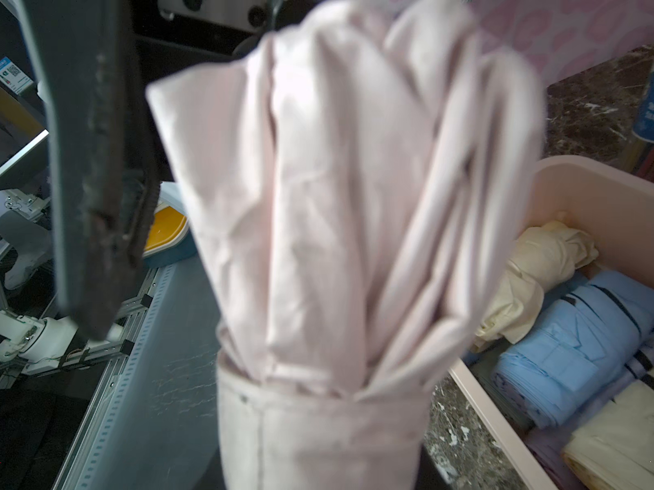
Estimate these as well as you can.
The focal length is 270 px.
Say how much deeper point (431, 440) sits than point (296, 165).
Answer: 24.9 centimetres.
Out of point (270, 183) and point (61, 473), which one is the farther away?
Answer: Point (61, 473).
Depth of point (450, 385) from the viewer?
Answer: Close to 29.5 centimetres.
